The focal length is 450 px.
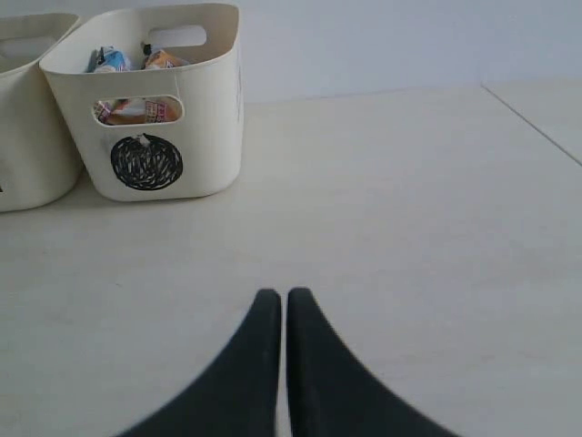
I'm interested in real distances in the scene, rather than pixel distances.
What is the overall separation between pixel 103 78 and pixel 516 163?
428mm

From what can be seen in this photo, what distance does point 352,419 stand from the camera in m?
0.06

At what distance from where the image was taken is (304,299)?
4.31 inches

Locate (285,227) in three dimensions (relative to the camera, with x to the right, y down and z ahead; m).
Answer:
(-0.004, 0.026, 0.425)

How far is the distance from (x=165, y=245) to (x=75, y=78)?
0.16 meters

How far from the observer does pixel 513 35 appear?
64.8 centimetres

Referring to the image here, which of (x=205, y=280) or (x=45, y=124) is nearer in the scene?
(x=205, y=280)

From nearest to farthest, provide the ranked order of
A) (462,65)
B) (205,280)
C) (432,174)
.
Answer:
(205,280) < (432,174) < (462,65)

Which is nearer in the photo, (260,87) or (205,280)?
(205,280)

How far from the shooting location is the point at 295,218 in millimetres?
436

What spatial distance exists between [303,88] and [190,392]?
2.061 feet

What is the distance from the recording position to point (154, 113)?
420mm

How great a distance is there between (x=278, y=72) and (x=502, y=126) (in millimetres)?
309

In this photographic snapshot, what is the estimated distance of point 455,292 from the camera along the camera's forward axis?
0.35m

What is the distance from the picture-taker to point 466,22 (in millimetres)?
631

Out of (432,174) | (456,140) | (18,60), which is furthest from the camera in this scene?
(18,60)

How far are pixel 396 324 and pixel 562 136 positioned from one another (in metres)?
0.37

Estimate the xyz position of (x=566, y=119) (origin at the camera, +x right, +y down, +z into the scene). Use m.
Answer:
(0.355, -0.102, 0.579)

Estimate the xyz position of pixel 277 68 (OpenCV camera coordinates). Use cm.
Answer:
(-1.7, -18.8, 64.6)

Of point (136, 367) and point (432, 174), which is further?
point (432, 174)

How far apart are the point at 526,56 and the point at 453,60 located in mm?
111

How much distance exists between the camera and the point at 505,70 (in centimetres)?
67.8

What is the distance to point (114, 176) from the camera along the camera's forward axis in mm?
445
